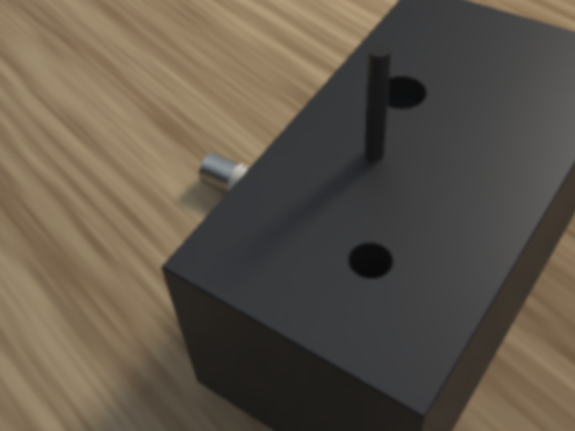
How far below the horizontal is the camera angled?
52°
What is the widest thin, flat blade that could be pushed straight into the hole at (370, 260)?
0.012 meters
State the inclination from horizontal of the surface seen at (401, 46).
0°
